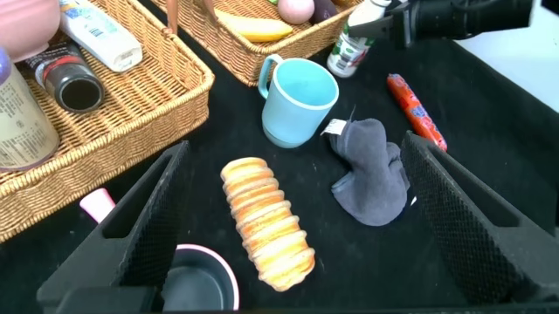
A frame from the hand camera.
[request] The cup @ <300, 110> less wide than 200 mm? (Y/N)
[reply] Y
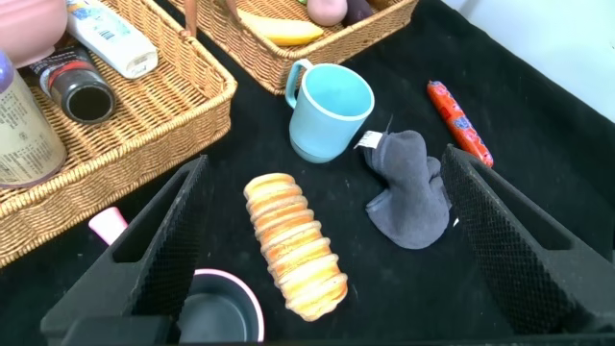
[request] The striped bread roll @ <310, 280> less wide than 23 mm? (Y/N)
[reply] N
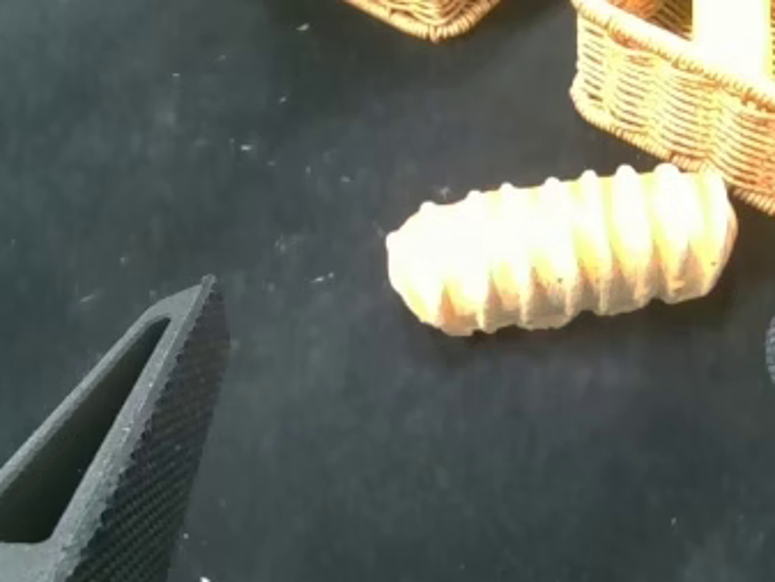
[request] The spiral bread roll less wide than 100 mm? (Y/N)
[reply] Y
